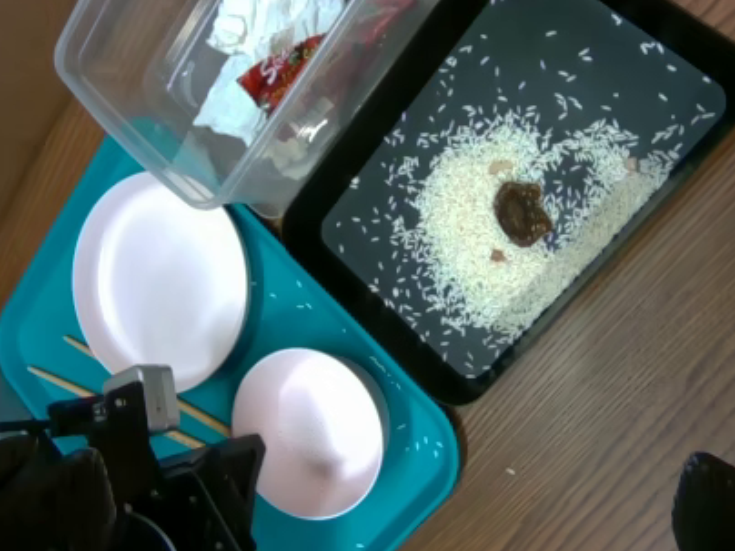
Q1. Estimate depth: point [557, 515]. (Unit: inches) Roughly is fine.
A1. 16 in, roughly.

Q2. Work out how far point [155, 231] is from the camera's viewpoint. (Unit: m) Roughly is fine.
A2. About 0.52 m from the camera.

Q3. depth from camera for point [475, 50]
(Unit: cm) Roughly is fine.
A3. Close to 40 cm.

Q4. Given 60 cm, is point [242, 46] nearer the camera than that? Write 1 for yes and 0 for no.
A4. 1

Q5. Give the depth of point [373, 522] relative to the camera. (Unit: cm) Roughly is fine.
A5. About 45 cm.

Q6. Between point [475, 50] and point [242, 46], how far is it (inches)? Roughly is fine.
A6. About 7 in apart.

